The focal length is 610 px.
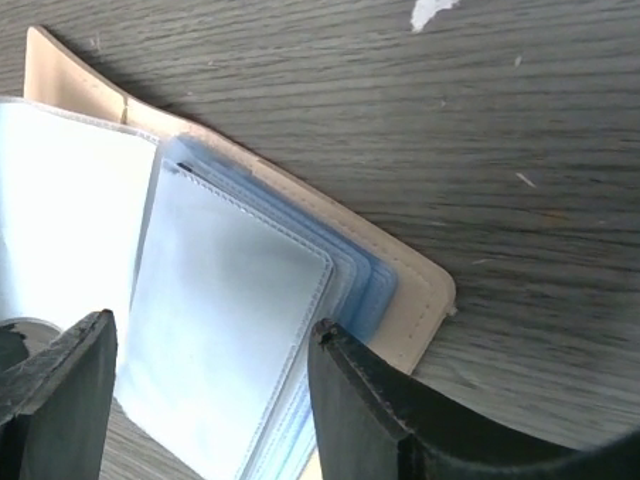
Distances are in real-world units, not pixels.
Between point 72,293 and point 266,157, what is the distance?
0.09m

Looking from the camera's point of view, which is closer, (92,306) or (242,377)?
(242,377)

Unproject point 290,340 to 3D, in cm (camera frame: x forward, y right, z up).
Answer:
(15.2, -0.8, -2.5)

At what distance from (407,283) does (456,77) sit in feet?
0.15

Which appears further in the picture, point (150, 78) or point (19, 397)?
point (150, 78)

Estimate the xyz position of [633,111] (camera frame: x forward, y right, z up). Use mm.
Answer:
(109, 50, 21)

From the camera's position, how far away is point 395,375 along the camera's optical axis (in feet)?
0.35

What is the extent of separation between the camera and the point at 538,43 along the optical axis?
0.374 ft

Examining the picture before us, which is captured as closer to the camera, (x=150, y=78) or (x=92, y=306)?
(x=150, y=78)

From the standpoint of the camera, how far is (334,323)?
0.14 meters

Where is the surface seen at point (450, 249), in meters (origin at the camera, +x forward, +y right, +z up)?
(0.135, 0.027, -0.002)

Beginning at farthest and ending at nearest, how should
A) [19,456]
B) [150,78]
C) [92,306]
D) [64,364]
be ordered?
[92,306]
[150,78]
[64,364]
[19,456]

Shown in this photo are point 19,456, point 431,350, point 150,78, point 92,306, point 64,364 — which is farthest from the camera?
point 92,306

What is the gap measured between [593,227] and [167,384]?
12.2 cm

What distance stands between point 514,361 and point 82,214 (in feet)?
0.40

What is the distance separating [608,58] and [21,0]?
174 mm

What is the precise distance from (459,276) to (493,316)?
0.01 metres

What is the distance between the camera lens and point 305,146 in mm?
148

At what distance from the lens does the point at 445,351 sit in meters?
0.14

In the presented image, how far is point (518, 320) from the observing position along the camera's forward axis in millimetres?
132

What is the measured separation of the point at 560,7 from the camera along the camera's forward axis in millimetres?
111

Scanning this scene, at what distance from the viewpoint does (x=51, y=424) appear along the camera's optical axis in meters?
0.09

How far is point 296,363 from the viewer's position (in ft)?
0.51
